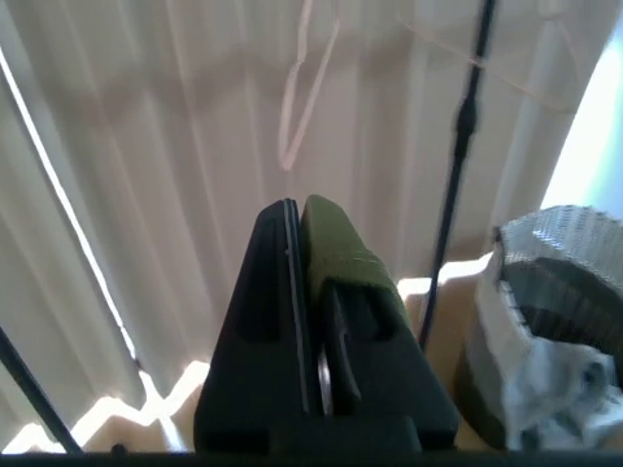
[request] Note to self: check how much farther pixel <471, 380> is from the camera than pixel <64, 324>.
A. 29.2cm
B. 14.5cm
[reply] B
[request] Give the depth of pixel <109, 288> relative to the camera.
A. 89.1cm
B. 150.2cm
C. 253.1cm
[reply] A
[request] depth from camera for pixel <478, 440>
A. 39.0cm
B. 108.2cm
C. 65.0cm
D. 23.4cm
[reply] B
